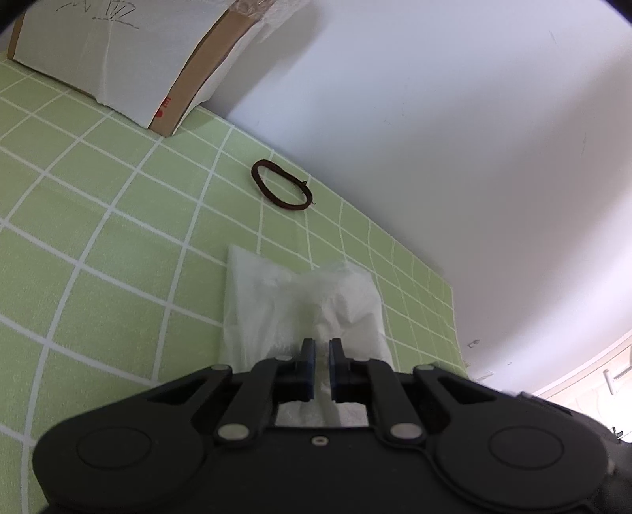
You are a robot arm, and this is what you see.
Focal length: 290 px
**What's the depth of the surface at (114, 158) in this frame?**
13.5 centimetres

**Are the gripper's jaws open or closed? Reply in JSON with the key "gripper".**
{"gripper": "open"}

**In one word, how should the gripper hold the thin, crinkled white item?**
Gently

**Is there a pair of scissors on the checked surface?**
No, there isn't.

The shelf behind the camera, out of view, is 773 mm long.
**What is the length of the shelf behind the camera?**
773 mm

**What's the camera's distance to the surface at (426, 93)?**
24.3 centimetres

**How much extra distance from the camera does the surface at (412, 143) have compared with the surface at (173, 241)?**
14.1 centimetres

**Need depth of the green grid mat seen at (99, 237) from the camera.**
11.1 centimetres

